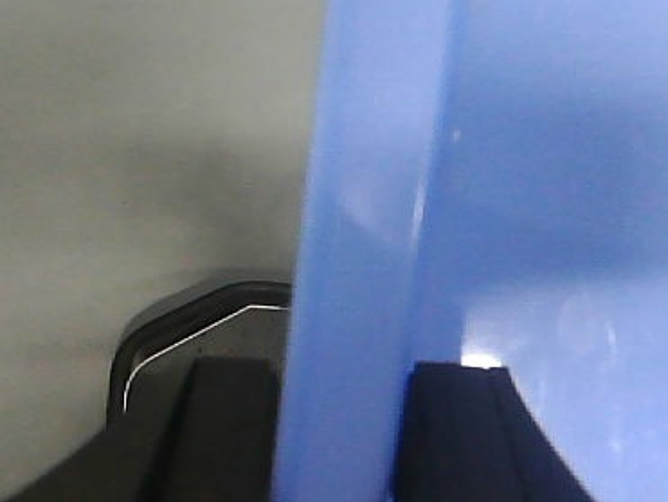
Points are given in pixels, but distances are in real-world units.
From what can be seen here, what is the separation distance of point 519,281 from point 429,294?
0.019m

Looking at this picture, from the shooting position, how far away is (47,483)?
0.081 metres

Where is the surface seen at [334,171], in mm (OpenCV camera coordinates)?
(0, -8, 93)

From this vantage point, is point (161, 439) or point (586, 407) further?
point (586, 407)

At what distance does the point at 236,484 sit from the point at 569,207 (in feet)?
0.252

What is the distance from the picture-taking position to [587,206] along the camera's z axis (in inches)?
5.52

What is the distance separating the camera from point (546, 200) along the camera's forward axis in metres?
0.140

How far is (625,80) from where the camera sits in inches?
5.41

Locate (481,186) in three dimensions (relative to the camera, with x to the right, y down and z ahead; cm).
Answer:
(2.4, -1.0, 14.1)

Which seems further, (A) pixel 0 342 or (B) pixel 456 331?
(A) pixel 0 342

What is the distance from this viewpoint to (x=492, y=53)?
0.452 ft

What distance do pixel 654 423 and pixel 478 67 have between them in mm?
66

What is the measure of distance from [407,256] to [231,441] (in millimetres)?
27

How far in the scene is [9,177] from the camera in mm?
922

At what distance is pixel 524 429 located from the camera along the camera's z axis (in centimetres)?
9.7

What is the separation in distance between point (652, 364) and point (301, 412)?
7.6cm

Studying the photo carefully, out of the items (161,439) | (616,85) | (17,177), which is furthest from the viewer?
(17,177)

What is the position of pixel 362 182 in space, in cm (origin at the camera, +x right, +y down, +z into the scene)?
(0.3, -0.7, 9.3)

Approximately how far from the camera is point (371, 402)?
0.095m

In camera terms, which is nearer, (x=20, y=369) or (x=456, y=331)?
(x=456, y=331)

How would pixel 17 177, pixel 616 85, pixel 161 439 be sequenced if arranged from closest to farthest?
pixel 161 439 < pixel 616 85 < pixel 17 177

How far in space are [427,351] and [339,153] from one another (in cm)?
6.5

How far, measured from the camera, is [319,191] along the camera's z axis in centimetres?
9.4
